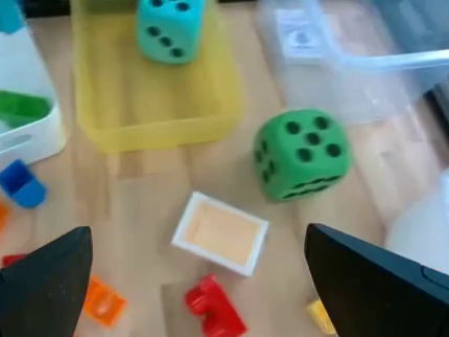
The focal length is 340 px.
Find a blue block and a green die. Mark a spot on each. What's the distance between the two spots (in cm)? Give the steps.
Blue block: pixel (17, 181), depth ≈ 35.9 cm
Green die: pixel (300, 142), depth ≈ 34.8 cm
Offset across the image ≈ 29.8 cm
Depth offset = 35.9 − 34.8 = 1.1 cm
Straight-line distance = √(offset across the image² + depth offset²) = √(29.8² + 1.1²) = 29.8 cm
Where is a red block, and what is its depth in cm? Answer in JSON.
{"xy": [208, 302], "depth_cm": 33.5}
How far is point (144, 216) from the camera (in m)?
0.40
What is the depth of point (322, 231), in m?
0.10
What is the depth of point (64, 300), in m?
0.08
